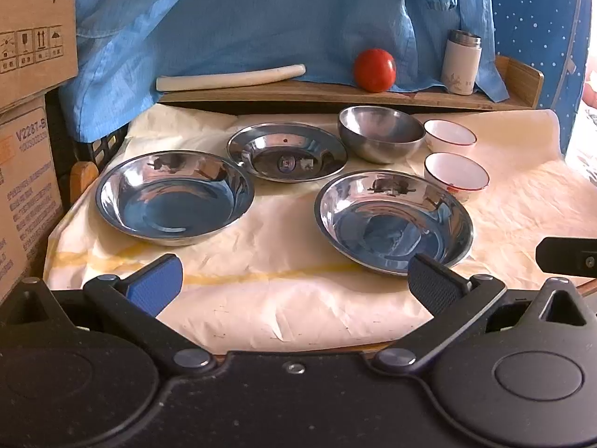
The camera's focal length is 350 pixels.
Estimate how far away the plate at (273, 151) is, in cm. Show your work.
Physical size ≈ 15.9 cm
Edge pixels: (228, 152), (346, 152)
Size in the image = 346 − 228 = 118 px
Distance = focal length × physical size ÷ size in the image = 350 × 15.9 ÷ 118 = 47.2 cm
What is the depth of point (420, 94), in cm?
55.9
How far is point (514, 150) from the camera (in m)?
0.552
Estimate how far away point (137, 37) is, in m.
0.358
